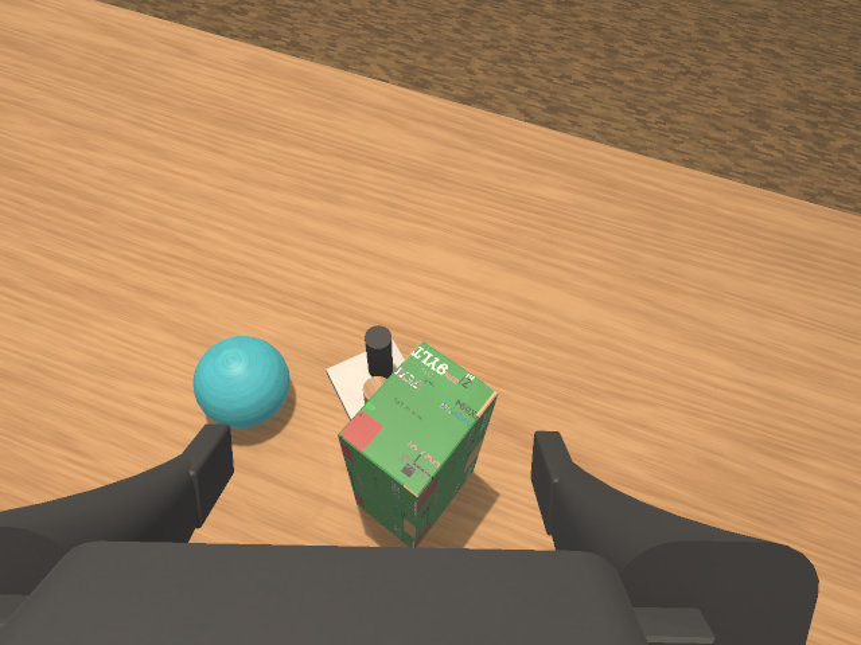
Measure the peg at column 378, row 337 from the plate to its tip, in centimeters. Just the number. 5.0
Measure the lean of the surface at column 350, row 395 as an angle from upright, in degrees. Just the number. 89
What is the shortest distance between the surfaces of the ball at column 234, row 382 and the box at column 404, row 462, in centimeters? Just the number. 8.2
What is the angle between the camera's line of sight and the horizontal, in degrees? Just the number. 59
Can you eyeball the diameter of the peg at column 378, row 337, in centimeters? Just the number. 1.9
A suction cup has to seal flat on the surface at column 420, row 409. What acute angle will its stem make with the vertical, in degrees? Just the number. 0
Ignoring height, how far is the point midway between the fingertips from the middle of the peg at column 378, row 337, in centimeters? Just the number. 16.3
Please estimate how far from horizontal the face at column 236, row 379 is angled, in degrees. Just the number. 24
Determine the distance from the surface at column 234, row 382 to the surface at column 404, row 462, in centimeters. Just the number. 15.9
